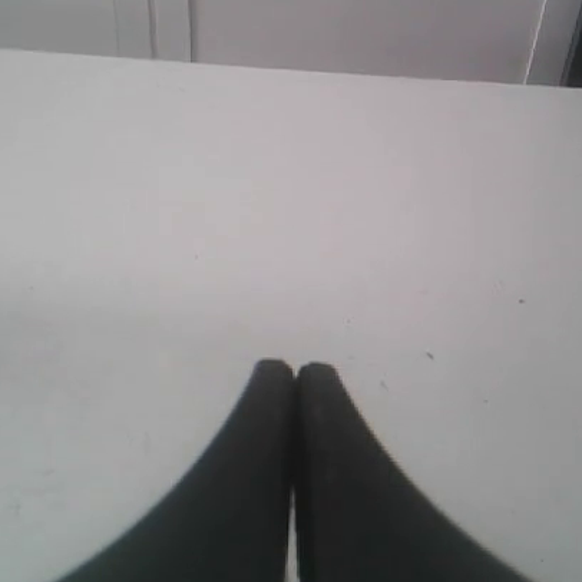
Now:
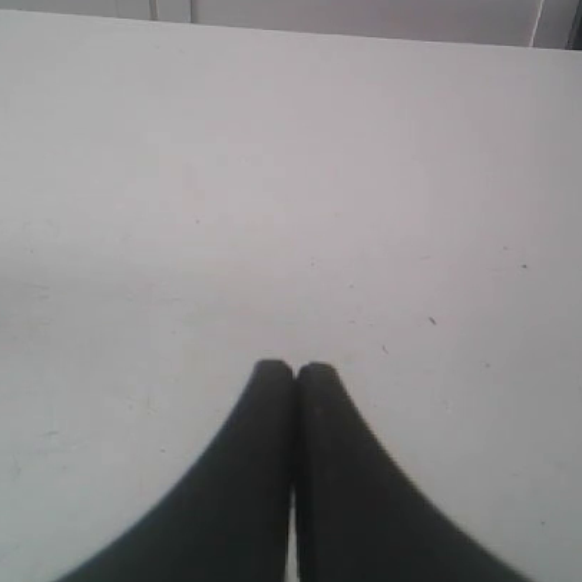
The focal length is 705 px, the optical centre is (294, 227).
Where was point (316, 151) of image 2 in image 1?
[314, 186]
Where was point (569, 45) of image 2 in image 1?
[563, 81]
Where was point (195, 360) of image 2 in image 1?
[193, 396]
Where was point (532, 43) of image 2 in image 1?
[526, 80]
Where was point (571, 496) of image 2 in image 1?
[570, 534]
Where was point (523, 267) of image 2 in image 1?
[520, 302]
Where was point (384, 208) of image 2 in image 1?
[382, 243]
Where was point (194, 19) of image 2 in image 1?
[193, 58]
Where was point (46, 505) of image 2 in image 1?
[43, 544]
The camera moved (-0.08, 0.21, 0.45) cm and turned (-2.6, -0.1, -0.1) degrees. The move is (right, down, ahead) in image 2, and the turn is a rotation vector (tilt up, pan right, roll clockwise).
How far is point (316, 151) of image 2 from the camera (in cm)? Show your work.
In image 1: (314, 186)
Lens distortion: small
Without the rotation = (314, 186) rotated by (2.6, 0.1, 0.1) degrees = (315, 154)
Disparity in y = 154 - 151 = 3 px, too small to triangulate
Estimated depth ≈ 52.3 cm
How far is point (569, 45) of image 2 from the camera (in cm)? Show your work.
In image 1: (563, 81)
Lens distortion: small
Without the rotation = (563, 81) rotated by (2.6, 0.1, 0.1) degrees = (568, 48)
Disparity in y = 48 - 45 = 3 px, too small to triangulate
Estimated depth ≈ 87.8 cm
